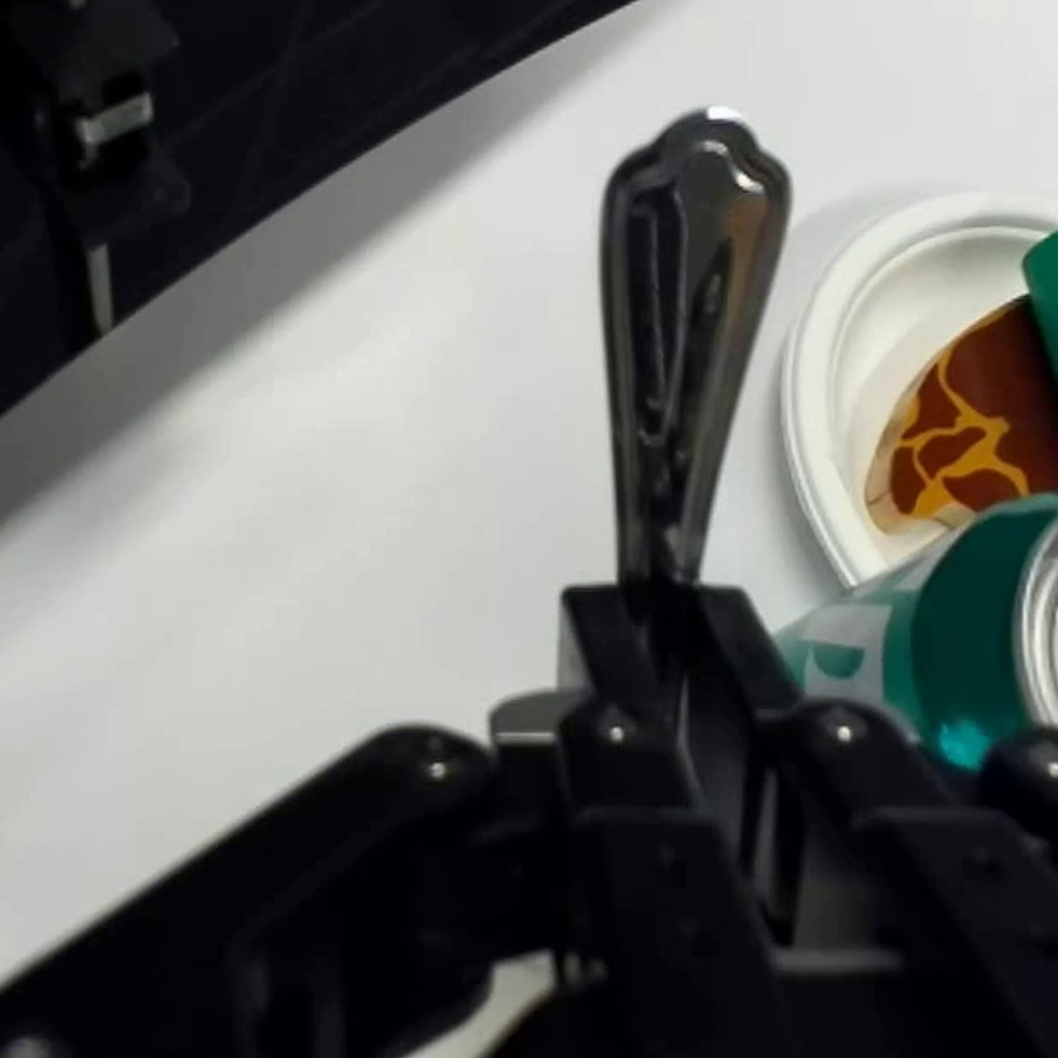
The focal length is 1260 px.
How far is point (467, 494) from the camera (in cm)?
30.3
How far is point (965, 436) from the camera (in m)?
0.320
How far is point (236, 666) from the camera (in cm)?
27.9
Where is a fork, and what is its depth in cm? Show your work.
Pixel: (687, 322)
Opposite edges: (681, 582), (699, 111)
Span in the image = sqrt((699 - 681)^2 + (582 - 111)^2) = 471 px
True span: about 5.9 cm
Depth = focal length * true span / span in the image = 1260 * 5.9 / 471 = 15.8 cm
